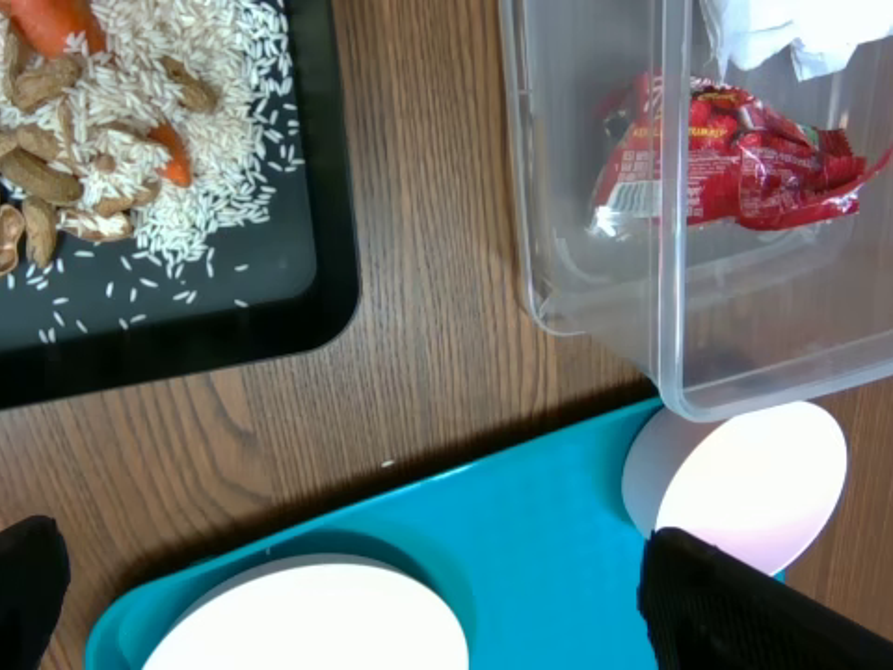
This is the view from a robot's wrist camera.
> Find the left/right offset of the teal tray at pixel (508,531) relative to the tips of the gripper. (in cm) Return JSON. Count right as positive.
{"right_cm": 8.8}
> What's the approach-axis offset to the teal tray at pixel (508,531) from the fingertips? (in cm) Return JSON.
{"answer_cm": 19.1}
